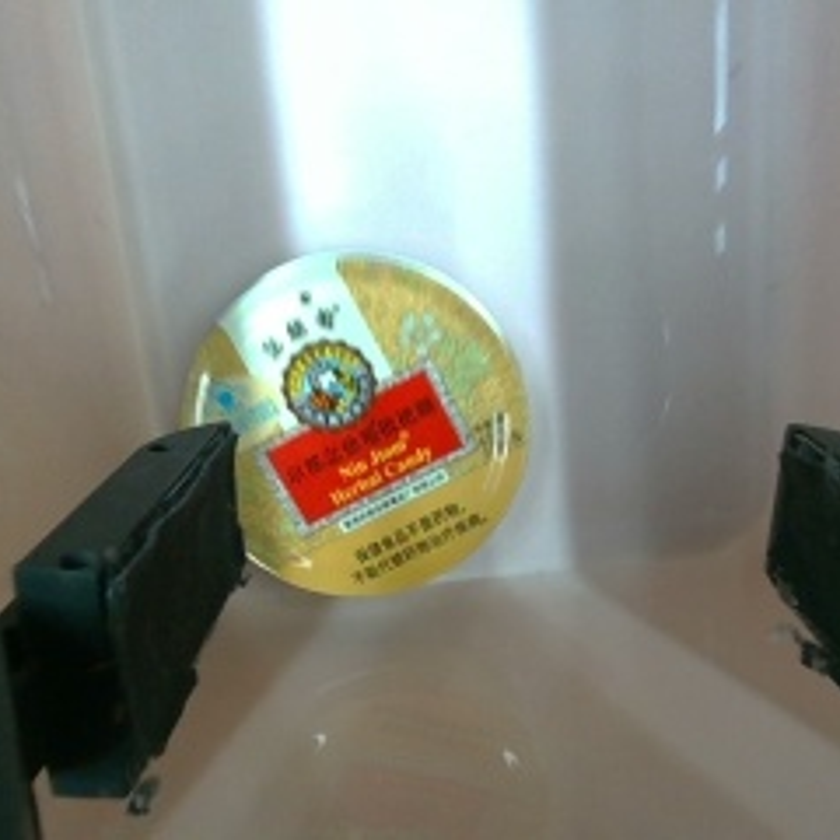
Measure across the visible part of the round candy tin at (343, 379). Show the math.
Physical size: about 6.8 cm
Edges: (287, 264), (438, 572)
Apparent size = sqrt((438 - 287)^2 + (572 - 264)^2) = 343 px
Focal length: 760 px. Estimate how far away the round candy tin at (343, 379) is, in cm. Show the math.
Depth = focal length * physical size / apparent size = 760 * 6.8 / 343 = 15.1 cm
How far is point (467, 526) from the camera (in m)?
0.155
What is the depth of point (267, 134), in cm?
15.8
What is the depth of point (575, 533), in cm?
18.2
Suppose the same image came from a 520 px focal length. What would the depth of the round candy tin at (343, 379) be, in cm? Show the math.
Depth = focal length * physical size / apparent size = 520 * 6.8 / 343 = 10.3 cm
